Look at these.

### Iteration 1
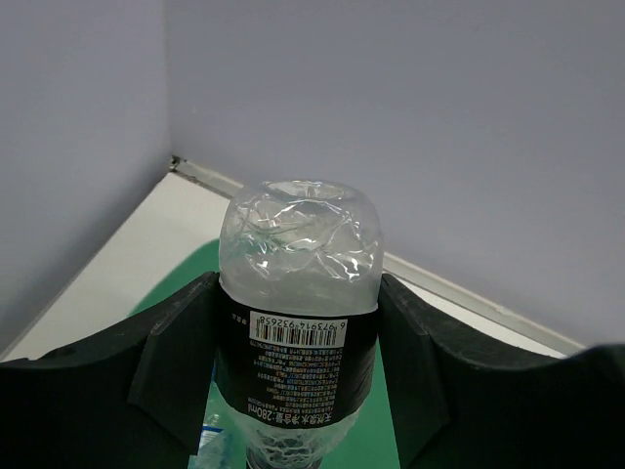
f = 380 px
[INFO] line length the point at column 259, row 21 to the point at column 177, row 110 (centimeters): 21.2
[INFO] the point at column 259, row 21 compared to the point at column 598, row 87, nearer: point at column 598, row 87
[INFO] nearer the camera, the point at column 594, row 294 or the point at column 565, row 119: point at column 565, row 119

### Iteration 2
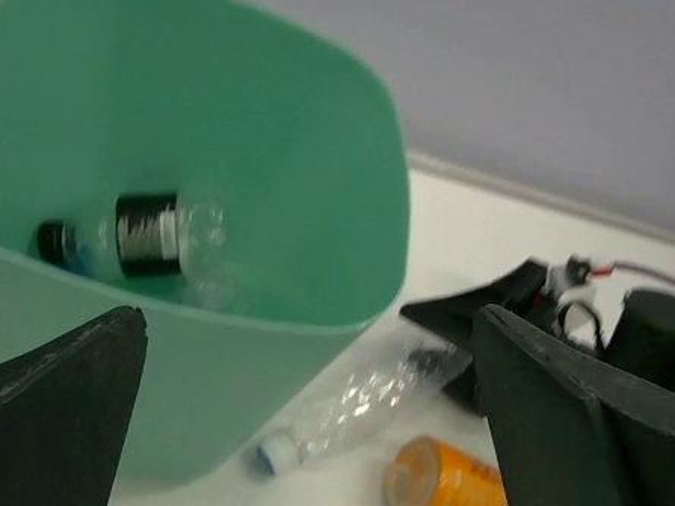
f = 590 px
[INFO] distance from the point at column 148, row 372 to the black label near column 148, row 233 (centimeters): 18.3
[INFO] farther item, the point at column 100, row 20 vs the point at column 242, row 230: point at column 242, row 230

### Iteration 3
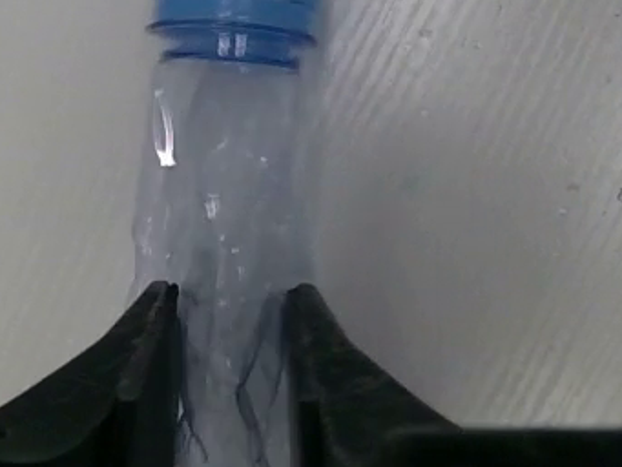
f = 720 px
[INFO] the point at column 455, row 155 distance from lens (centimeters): 15.1

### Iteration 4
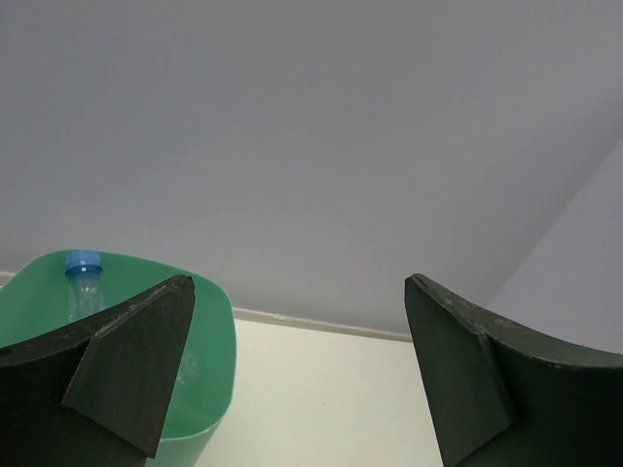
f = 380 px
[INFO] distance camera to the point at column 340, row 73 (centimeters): 61.9
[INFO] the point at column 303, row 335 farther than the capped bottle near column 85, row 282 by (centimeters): 46.9

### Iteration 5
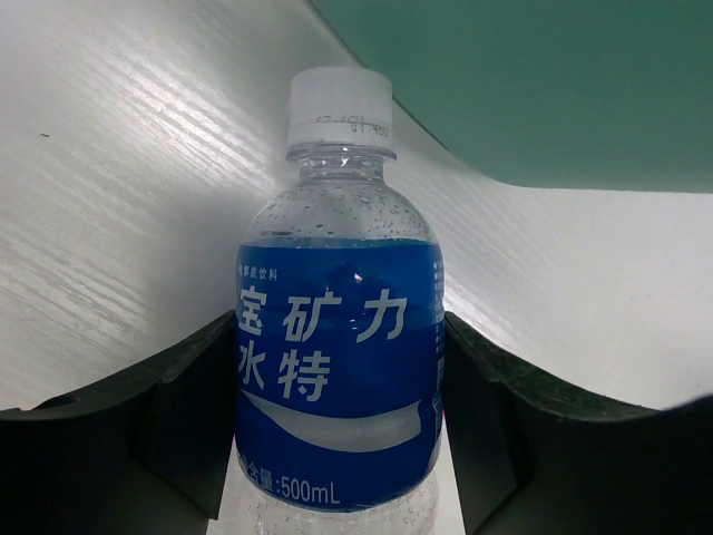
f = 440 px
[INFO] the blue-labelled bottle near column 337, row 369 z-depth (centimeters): 10.1
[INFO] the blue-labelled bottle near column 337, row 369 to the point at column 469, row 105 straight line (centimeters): 8.6
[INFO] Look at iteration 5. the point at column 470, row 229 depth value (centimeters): 18.7
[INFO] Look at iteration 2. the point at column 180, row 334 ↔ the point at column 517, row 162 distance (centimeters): 68.5
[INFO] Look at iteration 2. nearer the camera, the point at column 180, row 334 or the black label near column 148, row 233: point at column 180, row 334
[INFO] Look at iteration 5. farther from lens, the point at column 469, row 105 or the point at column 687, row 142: point at column 469, row 105
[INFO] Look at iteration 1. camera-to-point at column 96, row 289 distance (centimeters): 48.4
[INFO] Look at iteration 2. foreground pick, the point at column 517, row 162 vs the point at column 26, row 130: point at column 26, row 130
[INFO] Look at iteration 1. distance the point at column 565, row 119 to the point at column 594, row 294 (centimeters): 30.9
